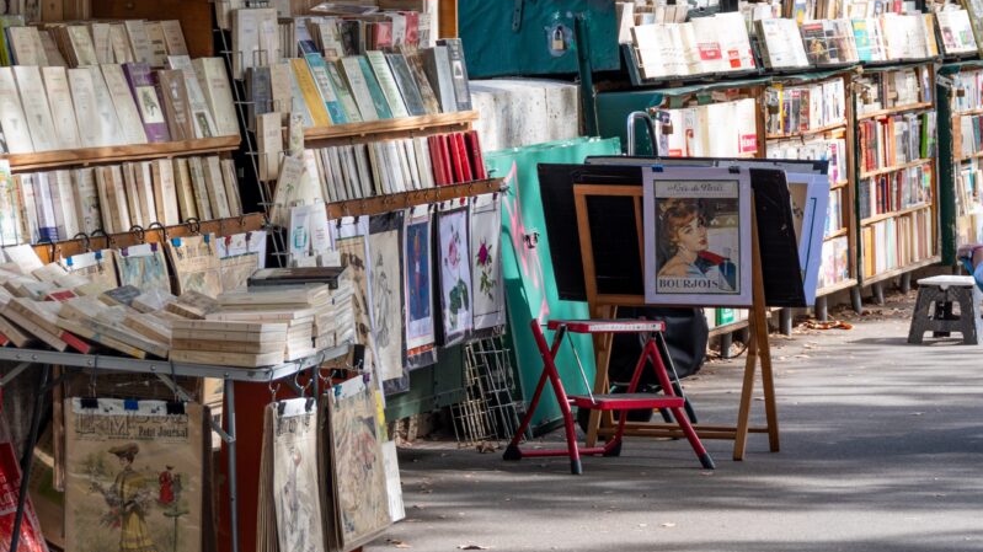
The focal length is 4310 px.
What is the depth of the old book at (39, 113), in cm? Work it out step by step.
Endpoints: (25, 66), (47, 151)
Actual size ≈ 29.9 cm
Size in pixels = √((47 − 25)² + (151 − 66)²) = 88 px
Distance = focal length × actual size ÷ size in pixels = 4310 × 29.9 ÷ 88 = 1464.4 cm
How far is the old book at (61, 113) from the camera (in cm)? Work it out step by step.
Endpoints: (53, 66), (70, 149)
Actual size ≈ 29.3 cm
Size in pixels = √((70 − 53)² + (149 − 66)²) = 85 px
Distance = focal length × actual size ÷ size in pixels = 4310 × 29.3 ÷ 85 = 1485.7 cm
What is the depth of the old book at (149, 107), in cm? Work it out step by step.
Endpoints: (135, 63), (162, 141)
Actual size ≈ 30.3 cm
Size in pixels = √((162 − 135)² + (141 − 63)²) = 83 px
Distance = focal length × actual size ÷ size in pixels = 4310 × 30.3 ÷ 83 = 1573.4 cm
